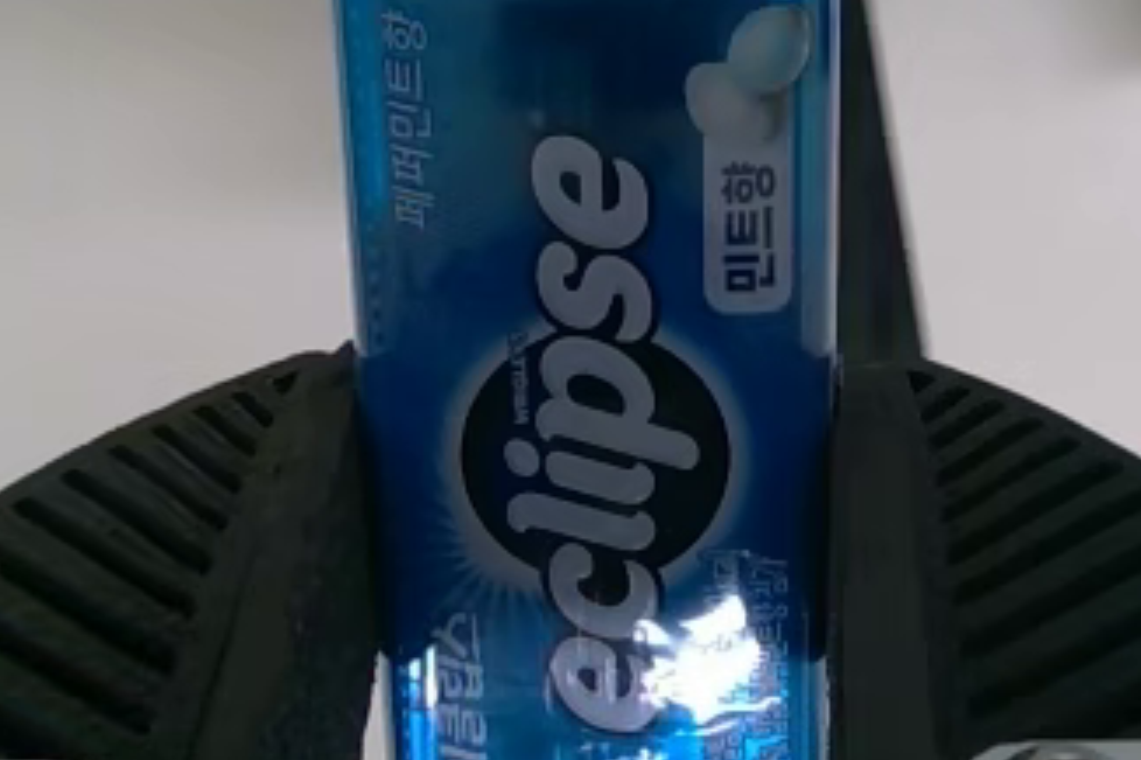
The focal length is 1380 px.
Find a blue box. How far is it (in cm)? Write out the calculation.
Position in the image: (589, 113)
Edges: (361, 386), (830, 374)
Size in the image = √((830 - 361)² + (386 - 374)²) = 469 px
True size ≈ 3.7 cm
Depth = focal length × true size / size in the image = 1380 × 3.7 / 469 = 10.9 cm
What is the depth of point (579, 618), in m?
0.110
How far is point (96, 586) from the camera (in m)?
0.087
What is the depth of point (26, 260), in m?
0.209
